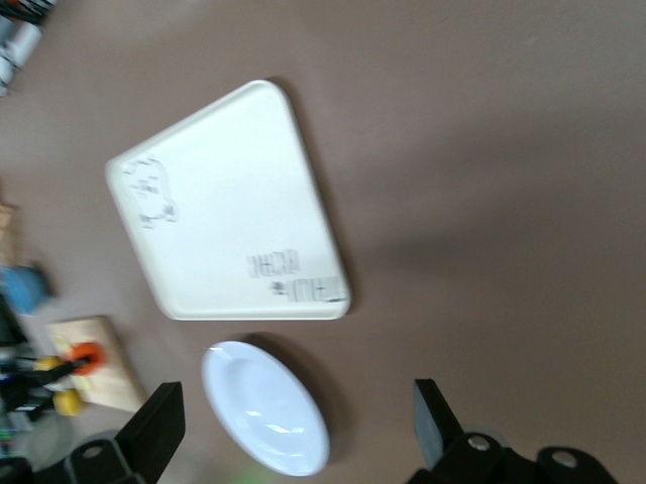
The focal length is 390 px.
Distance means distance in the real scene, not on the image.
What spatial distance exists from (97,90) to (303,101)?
1.224 feet

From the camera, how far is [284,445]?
568mm

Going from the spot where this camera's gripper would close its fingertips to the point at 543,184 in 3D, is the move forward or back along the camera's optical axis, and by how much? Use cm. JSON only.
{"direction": "forward", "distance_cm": 12.1}

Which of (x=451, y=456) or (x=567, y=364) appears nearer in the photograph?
(x=451, y=456)

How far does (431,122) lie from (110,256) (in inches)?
25.49

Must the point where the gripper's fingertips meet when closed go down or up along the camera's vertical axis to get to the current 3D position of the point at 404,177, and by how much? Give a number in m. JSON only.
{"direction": "up", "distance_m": 0.118}

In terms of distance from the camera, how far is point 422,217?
0.35 meters

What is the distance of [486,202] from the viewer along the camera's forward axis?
1.025 ft

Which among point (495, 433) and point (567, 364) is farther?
point (495, 433)

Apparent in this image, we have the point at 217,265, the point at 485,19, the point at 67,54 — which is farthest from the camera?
the point at 67,54

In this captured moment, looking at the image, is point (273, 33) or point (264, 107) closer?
point (273, 33)

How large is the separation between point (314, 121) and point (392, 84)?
8.7cm

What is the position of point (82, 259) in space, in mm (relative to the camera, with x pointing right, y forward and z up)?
(-504, 803, -33)

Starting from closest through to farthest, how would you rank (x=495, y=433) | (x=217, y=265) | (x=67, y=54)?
(x=495, y=433) → (x=217, y=265) → (x=67, y=54)

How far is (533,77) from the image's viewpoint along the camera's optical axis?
26.6 cm

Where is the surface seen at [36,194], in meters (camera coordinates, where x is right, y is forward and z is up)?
(-0.611, 0.819, 0.105)

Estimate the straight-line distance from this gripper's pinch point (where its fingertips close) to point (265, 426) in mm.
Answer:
487

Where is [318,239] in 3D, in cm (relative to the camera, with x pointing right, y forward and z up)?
(-0.8, 42.1, 0.4)

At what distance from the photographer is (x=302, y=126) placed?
0.39 metres

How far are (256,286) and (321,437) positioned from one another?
209mm

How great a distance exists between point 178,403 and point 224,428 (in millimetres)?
637

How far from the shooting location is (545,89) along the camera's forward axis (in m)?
0.26

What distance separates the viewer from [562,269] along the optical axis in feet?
0.97

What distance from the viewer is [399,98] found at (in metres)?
0.32

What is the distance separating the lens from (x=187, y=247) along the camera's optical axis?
565 millimetres

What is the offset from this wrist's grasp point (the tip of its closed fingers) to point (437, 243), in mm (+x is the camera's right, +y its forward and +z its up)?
(111, 184, 60)

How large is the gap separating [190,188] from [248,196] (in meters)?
0.10
